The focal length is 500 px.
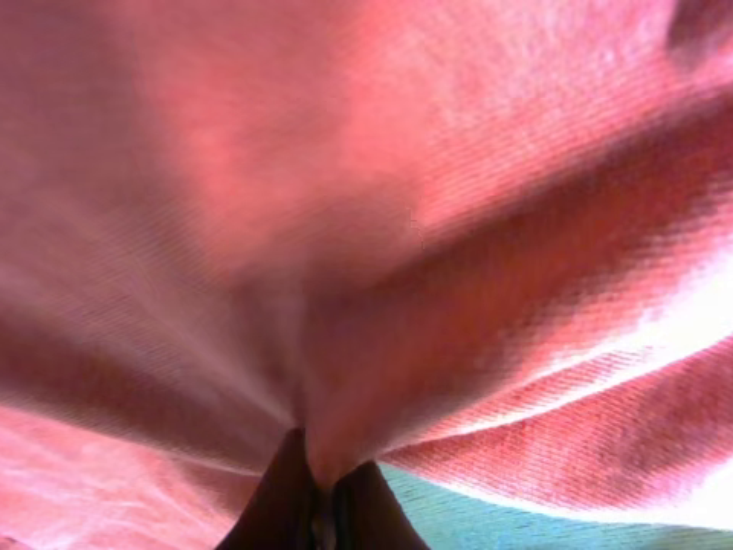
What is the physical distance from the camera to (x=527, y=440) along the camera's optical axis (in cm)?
8.9

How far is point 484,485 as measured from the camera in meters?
0.090

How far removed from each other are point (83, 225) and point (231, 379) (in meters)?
0.038

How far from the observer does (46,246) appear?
0.263 feet

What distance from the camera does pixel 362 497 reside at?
0.217 ft

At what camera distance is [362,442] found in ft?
0.263

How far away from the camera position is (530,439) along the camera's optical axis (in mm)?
89

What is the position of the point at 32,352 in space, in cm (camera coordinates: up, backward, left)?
(-1.6, -9.8, 7.0)

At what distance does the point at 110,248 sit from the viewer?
7.9cm

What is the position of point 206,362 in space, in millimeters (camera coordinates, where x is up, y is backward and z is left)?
(-17, -92, 30)

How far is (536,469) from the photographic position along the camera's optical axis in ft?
0.293

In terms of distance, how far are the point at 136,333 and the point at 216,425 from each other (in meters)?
0.025

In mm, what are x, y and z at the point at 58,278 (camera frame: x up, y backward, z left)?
(-1, -85, 56)

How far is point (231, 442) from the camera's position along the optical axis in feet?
0.330
